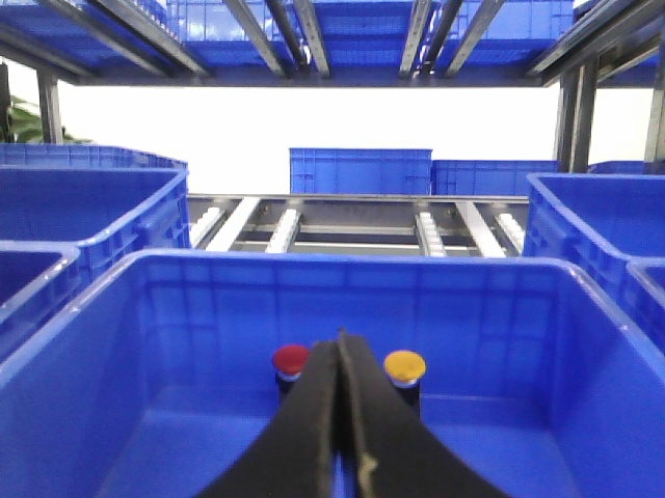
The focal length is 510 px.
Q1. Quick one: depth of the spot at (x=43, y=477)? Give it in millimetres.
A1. 356

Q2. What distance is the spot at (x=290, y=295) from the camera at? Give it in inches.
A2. 20.0

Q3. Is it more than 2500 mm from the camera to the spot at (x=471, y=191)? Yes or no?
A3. No.

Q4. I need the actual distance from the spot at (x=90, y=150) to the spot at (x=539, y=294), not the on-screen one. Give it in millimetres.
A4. 1301

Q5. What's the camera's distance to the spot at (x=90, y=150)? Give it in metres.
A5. 1.423

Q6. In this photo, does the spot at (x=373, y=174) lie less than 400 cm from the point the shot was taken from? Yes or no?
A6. Yes.

